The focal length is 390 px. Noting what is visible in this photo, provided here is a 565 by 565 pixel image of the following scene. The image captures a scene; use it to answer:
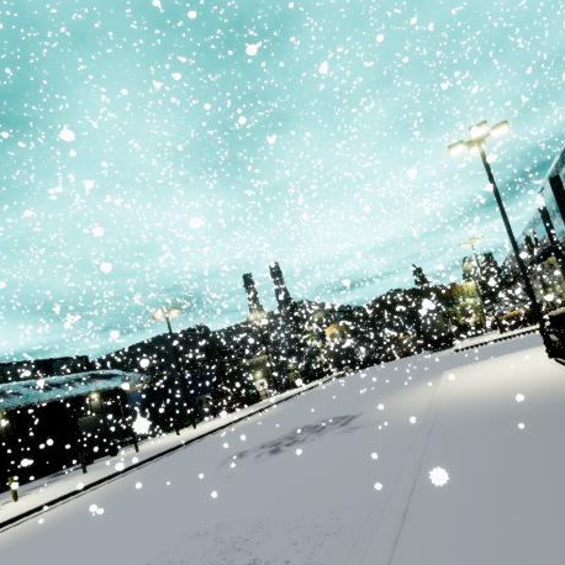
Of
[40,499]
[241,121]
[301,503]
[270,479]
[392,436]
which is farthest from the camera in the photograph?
[40,499]

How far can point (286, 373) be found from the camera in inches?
1920

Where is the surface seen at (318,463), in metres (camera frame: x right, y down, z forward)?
(1.03, 5.04, 10.41)

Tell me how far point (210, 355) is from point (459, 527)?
150 ft

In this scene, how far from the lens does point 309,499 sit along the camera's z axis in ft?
25.5

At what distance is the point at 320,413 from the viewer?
804 inches

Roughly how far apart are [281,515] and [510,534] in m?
4.59

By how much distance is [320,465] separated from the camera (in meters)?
10.1

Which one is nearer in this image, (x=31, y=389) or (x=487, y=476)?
(x=487, y=476)

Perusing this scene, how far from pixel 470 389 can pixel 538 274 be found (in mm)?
42349

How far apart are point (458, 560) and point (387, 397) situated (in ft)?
52.3

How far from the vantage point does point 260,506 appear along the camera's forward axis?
821cm

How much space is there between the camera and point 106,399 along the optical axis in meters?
43.0

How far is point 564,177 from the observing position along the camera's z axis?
8250mm

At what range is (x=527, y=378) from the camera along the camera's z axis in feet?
40.6

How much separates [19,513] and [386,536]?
1627 centimetres

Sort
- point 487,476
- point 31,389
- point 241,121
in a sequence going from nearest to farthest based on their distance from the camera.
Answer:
point 487,476 < point 241,121 < point 31,389

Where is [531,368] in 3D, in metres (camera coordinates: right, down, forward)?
(9.35, 3.24, 14.03)

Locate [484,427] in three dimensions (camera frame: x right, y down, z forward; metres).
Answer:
(4.53, 3.26, 8.28)

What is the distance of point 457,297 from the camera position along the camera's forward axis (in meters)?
57.0

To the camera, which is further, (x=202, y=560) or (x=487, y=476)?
(x=202, y=560)

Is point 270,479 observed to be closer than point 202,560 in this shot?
No

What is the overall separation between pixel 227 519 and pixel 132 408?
40.9m
